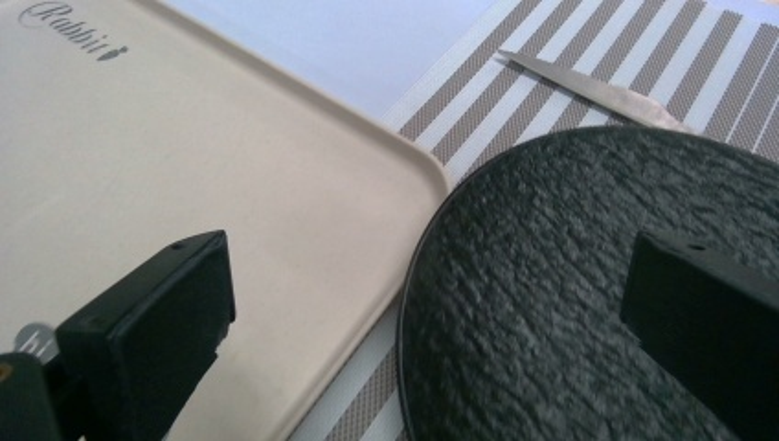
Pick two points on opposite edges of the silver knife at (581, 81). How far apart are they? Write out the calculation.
Real size: about 11.1 cm
Endpoints: (512, 51), (695, 133)
Apparent size = sqrt((695 - 512)^2 + (133 - 51)^2) = 201 px
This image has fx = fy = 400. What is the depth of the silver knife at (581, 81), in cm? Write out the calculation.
Distance = focal length * real size / apparent size = 400 * 11.1 / 201 = 22.1 cm
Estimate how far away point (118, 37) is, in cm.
27.3
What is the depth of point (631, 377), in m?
0.151
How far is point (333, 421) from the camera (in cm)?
16.2
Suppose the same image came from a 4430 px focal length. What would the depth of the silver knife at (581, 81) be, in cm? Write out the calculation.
Distance = focal length * real size / apparent size = 4430 * 11.1 / 201 = 244.6 cm
